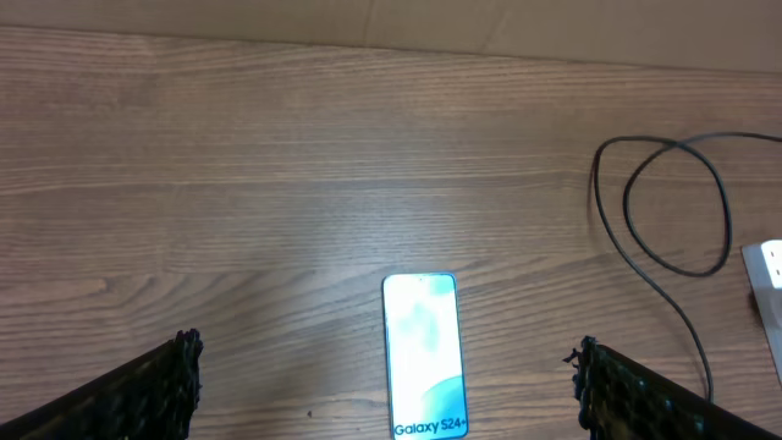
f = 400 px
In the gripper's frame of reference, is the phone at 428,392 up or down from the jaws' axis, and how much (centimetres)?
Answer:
Down: 24.3 centimetres
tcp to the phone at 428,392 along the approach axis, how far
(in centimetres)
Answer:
19.8 centimetres
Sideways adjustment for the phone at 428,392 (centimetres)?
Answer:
Right: 3.5 centimetres
